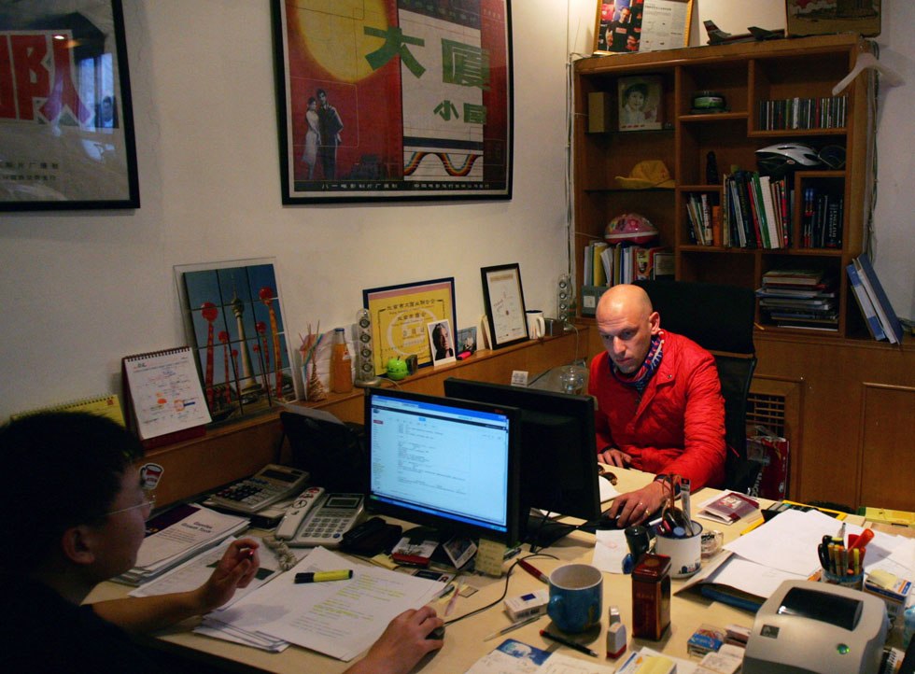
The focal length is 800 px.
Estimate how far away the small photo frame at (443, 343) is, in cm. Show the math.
Endpoints: (437, 320), (444, 364)
Physical size ≈ 18.6 cm
Size in the image = √((444 - 437)² + (364 - 320)²) = 45 px
Depth = focal length × physical size / size in the image = 800 × 18.6 / 45 = 330.7 cm
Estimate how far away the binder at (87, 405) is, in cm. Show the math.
Endpoints: (10, 417), (124, 423)
Physical size ≈ 31.7 cm
Size in the image = √((124 - 10)² + (423 - 417)²) = 114 px
Depth = focal length × physical size / size in the image = 800 × 31.7 / 114 = 222.5 cm
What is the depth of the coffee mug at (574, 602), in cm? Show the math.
Endpoints: (574, 563), (574, 634)
Physical size ≈ 14.1 cm
Size in the image = 634 - 563 = 71 px
Depth = focal length × physical size / size in the image = 800 × 14.1 / 71 = 158.9 cm
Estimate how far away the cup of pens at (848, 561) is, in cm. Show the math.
Endpoints: (845, 525), (833, 583)
Physical size ≈ 11.6 cm
Size in the image = √((845 - 833)² + (583 - 525)²) = 59 px
Depth = focal length × physical size / size in the image = 800 × 11.6 / 59 = 157.3 cm
